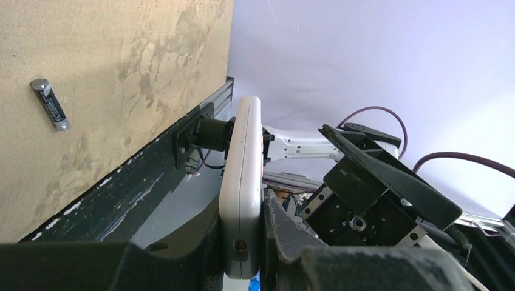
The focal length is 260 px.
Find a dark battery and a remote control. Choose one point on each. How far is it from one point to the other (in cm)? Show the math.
Dark battery: pixel (51, 105), depth ≈ 19.3 cm
Remote control: pixel (242, 182), depth ≈ 10.6 cm
Offset across the image ≈ 15.6 cm
Depth offset = 19.3 - 10.6 = 8.7 cm
Total distance = sqrt(offset across the image^2 + depth offset^2) = sqrt(15.6^2 + 8.7^2) = 17.9 cm
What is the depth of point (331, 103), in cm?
74.9
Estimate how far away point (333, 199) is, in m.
0.26
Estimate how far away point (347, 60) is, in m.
0.69
